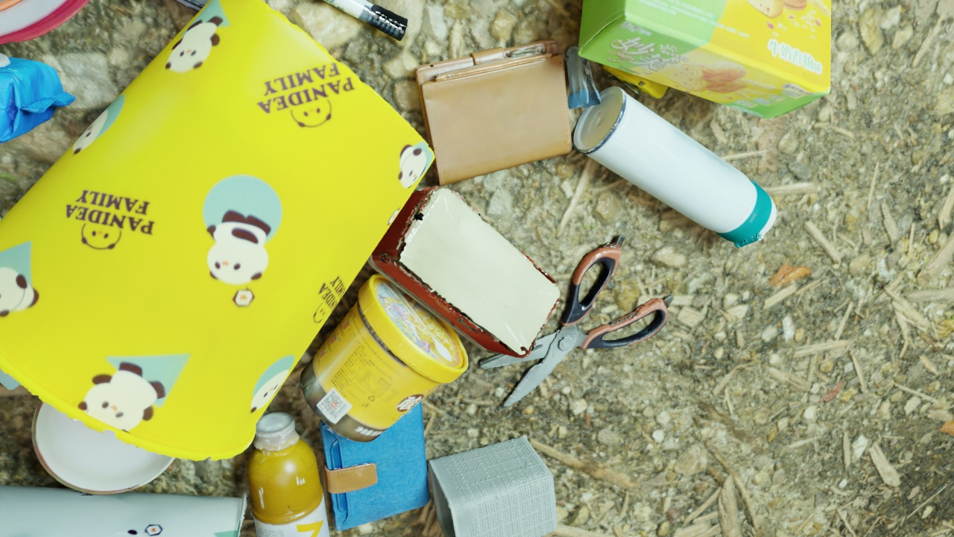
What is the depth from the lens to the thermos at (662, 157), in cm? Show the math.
Edges: (584, 109), (764, 234)
True size parallel to the image plane ≈ 21.3 cm
Size in the image = √((764 − 584)² + (234 − 109)²) = 219 px
Focal length ≈ 680 px
Distance = focal length × true size ÷ size in the image = 680 × 21.3 ÷ 219 = 66.1 cm
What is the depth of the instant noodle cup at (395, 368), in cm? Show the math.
Edges: (427, 310), (335, 432)
True size parallel to the image plane ≈ 13.8 cm
Size in the image = √((427 − 335)² + (432 − 310)²) = 153 px
Distance = focal length × true size ÷ size in the image = 680 × 13.8 ÷ 153 = 61.3 cm
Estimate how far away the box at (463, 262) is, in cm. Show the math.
Edges: (398, 214), (544, 325)
True size parallel to the image plane ≈ 16.5 cm
Size in the image = √((544 − 398)² + (325 − 214)²) = 183 px
Distance = focal length × true size ÷ size in the image = 680 × 16.5 ÷ 183 = 61.3 cm
